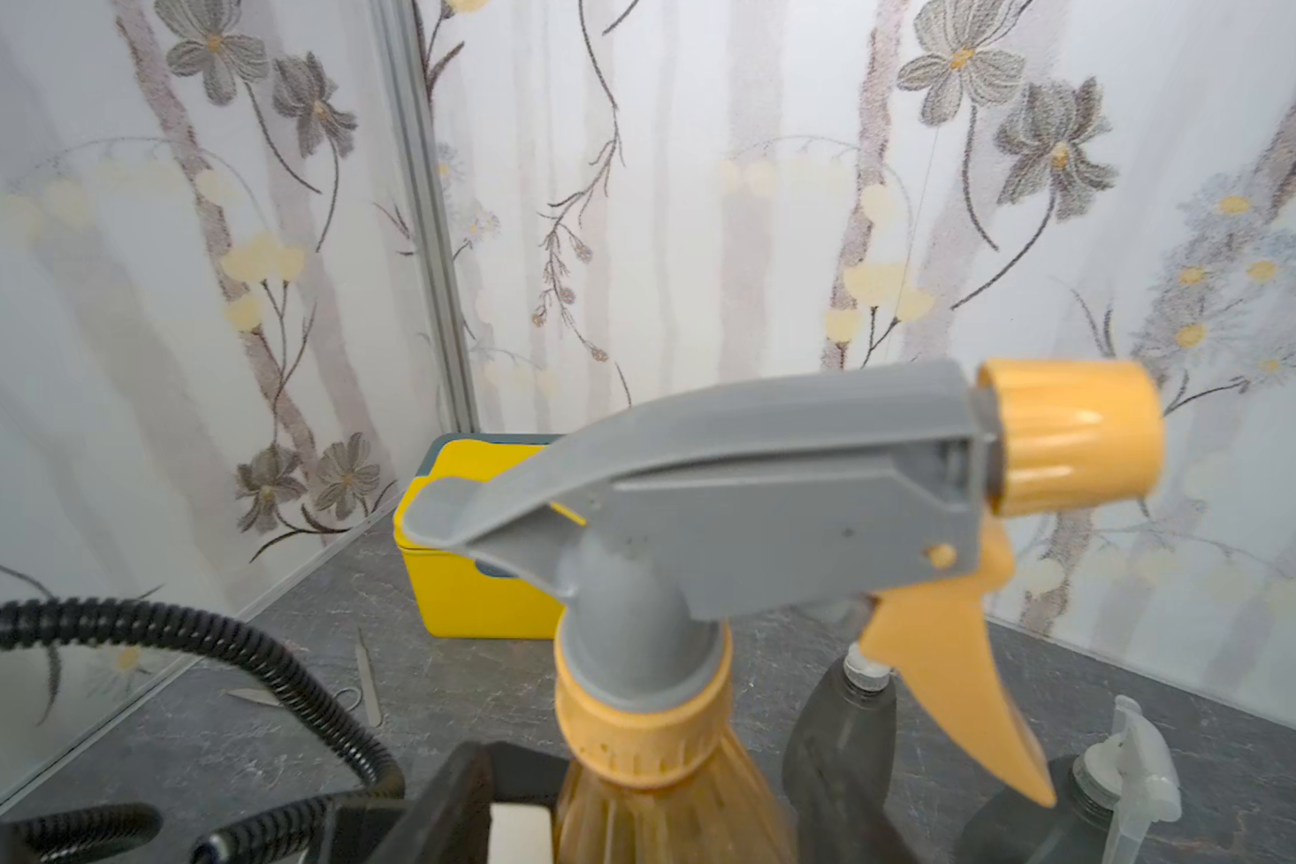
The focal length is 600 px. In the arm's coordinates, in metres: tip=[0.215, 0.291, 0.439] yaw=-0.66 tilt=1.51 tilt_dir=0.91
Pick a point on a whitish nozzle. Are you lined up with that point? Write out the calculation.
Whitish nozzle: pixel (1129, 764)
Going straight down, the gripper lands at: (635, 781)
Gap right in the picture ≈ 0.268 m
Gap up in the picture ≈ 0.151 m
Picture right, in the arm's axes = (cos(yaw), sin(yaw)) = (cos(-0.66), sin(-0.66)) = (0.790, -0.613)
Picture up, in the arm's axes = (-sin(yaw), cos(yaw)) = (0.613, 0.790)
Move = gap right · picture right + gap up · picture up = 0.268 · (0.790, -0.613) + 0.151 · (0.613, 0.790) = (0.304, -0.045) m
New position = tip + move = (0.215, 0.291) + (0.304, -0.045) = (0.519, 0.246) m
Length of the move = √(0.304² + (-0.045)²) = 0.307 m
Lined up (within 0.02 m)? 0.307 ≥ 0.02, so no
